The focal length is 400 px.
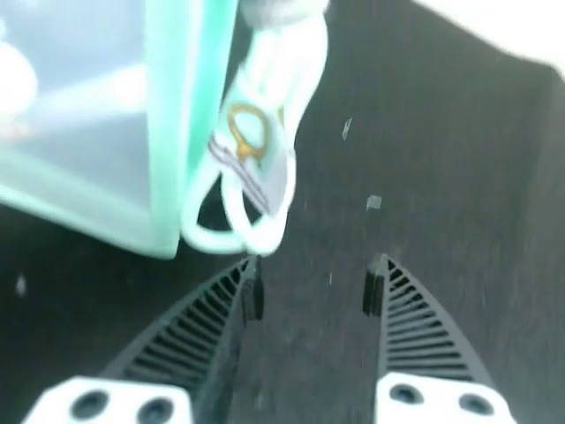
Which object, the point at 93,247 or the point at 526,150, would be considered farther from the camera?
the point at 526,150

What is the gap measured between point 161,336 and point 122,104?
161 mm

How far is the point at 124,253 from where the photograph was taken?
18.7 cm

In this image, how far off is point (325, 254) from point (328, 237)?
11mm

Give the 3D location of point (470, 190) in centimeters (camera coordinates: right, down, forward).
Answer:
(11.7, -1.4, 26.3)

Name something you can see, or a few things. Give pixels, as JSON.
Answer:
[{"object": "small tag", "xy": [255, 159]}]

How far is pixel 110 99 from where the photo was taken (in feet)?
0.704

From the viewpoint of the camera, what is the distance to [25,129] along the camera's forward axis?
0.196 m

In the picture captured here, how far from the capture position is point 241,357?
18.4 centimetres

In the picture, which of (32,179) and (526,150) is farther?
(526,150)

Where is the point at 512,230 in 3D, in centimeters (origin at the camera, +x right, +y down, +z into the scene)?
(14.2, 1.2, 26.0)

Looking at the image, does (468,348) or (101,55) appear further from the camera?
(101,55)

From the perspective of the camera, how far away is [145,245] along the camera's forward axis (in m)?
0.189

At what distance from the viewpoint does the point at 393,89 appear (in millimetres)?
279

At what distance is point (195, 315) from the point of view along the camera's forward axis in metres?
0.104

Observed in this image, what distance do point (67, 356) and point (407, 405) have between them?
0.148 metres

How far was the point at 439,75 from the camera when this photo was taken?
29.7cm

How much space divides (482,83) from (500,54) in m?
0.043
